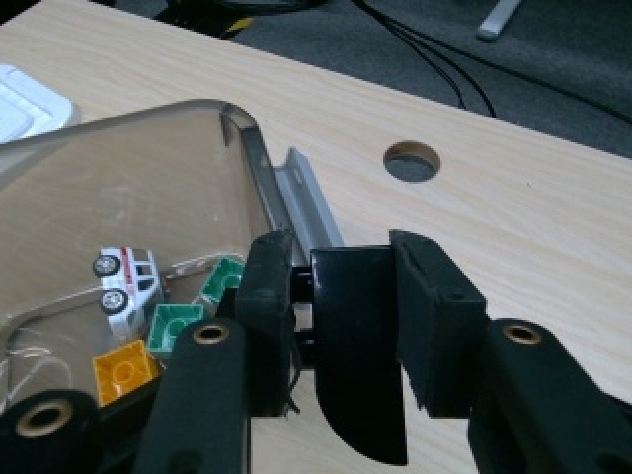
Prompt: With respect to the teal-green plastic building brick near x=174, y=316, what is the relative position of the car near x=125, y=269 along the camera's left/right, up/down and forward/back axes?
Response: 3.3 cm left, 3.1 cm up and 0.2 cm forward

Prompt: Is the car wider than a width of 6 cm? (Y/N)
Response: N

